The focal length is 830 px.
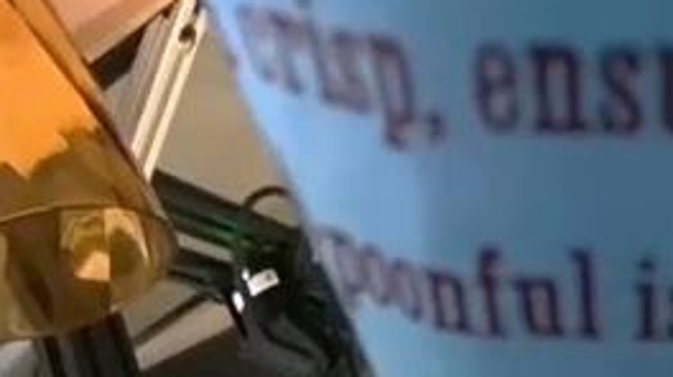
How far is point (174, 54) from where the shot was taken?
1.535ft

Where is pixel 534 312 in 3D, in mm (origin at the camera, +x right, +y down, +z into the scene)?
(11, 7, 45)

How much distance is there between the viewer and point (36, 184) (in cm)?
32.3

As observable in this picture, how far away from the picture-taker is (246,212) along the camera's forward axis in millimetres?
657

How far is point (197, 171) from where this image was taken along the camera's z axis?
59.5 centimetres

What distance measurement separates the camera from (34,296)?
1.196 ft

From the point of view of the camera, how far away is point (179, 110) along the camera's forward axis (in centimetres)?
53.4

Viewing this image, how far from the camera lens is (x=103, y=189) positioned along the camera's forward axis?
1.088ft

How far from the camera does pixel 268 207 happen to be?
662 millimetres

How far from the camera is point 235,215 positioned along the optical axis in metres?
0.649
